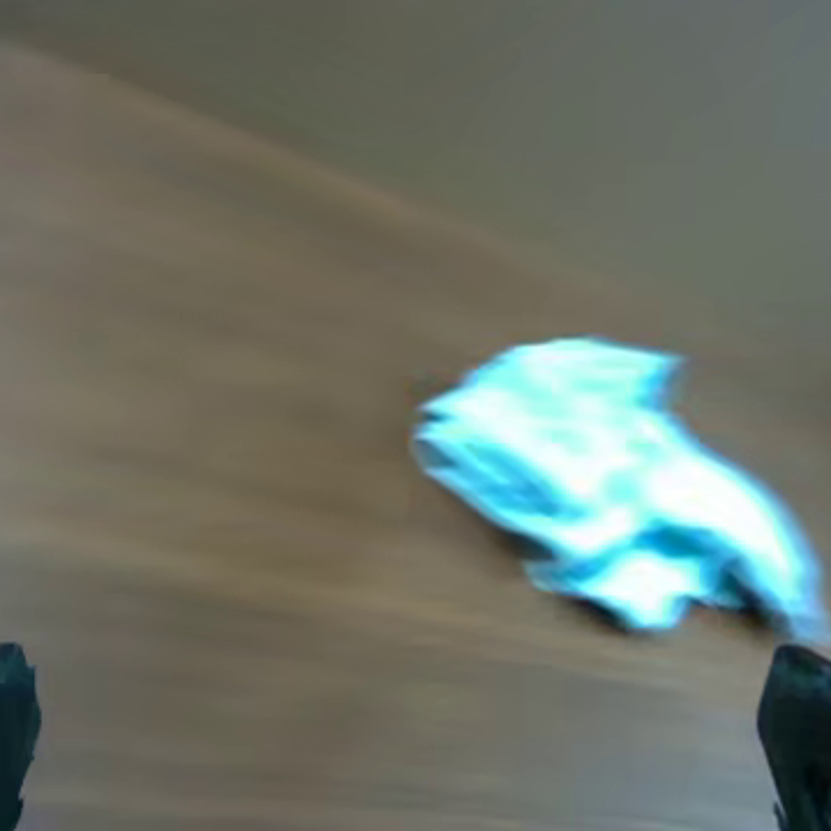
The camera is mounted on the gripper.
the cloth located at (555, 442) lateral offset from the jaws (cm; positive means right) = 7
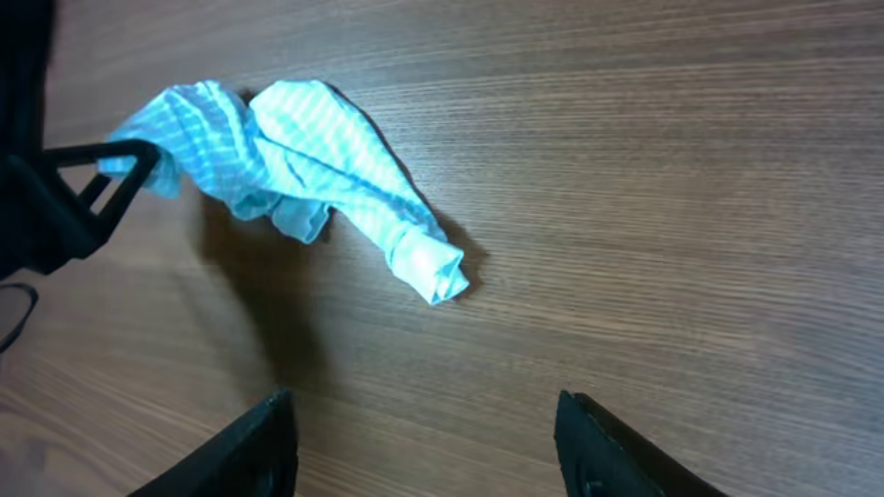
the cloth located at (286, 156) lateral offset from the jaws (cm; positive means right) = -11
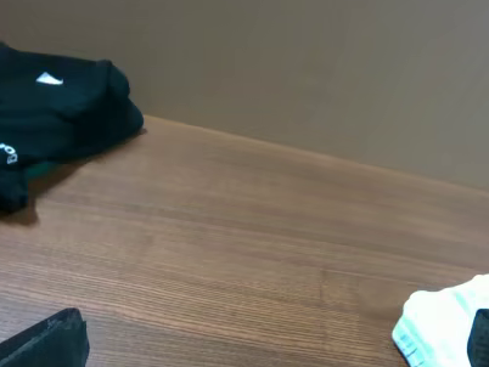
the cloth located at (431, 333) lateral offset from the jaws (cm; positive means right) = 11
